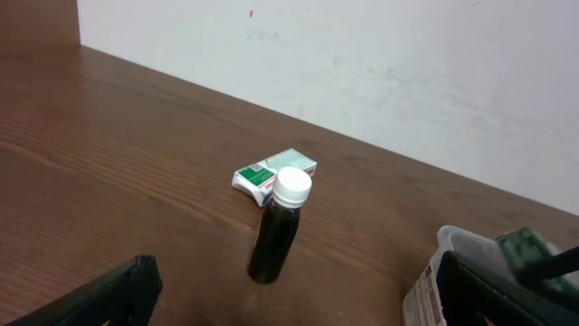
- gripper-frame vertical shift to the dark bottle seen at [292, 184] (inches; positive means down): 1.7
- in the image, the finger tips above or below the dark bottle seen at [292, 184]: below
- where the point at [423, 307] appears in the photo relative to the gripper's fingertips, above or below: below
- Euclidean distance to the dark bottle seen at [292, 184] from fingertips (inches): 5.4
